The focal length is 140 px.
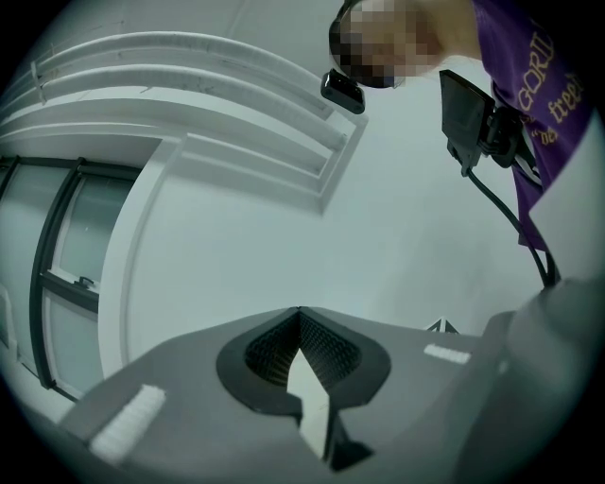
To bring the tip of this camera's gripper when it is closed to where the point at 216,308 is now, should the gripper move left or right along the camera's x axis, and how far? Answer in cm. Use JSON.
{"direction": "left", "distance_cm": 35.8}

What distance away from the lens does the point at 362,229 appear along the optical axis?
651 millimetres

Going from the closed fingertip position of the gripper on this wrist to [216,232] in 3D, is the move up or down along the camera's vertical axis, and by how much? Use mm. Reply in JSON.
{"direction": "up", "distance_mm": 92}

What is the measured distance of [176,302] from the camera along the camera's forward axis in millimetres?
425

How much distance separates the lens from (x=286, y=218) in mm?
805

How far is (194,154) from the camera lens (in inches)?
24.30

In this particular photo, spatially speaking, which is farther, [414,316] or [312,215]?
[312,215]

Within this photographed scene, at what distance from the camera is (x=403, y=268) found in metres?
0.453

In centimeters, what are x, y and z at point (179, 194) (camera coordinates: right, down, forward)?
(-58.3, -22.1, 53.6)

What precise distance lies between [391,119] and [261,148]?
81.5cm

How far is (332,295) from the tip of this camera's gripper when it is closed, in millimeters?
687

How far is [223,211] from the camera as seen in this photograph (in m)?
0.633

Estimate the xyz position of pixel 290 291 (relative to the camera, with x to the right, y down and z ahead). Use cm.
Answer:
(-5.5, 25.7, 68.7)

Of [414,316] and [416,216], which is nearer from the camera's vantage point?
[414,316]

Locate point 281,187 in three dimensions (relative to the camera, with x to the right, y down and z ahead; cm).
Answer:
(-12.8, -33.1, 85.2)

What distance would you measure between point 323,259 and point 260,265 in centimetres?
38.3

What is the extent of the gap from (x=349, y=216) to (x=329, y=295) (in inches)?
17.47

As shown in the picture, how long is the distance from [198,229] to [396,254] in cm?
83.5

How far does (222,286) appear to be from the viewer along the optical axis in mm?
540

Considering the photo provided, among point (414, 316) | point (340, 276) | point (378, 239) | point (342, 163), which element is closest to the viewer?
point (414, 316)

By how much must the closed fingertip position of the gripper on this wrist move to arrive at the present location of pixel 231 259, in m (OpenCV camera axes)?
(-0.321, 0.031, 0.482)

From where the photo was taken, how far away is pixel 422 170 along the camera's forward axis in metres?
0.423

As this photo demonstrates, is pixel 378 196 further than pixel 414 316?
Yes

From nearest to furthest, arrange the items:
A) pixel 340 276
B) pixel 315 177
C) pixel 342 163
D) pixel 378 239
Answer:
pixel 378 239 → pixel 340 276 → pixel 342 163 → pixel 315 177

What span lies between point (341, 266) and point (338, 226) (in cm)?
22.7

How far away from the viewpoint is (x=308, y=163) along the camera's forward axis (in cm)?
101.8

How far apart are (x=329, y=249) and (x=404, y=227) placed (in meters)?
0.432
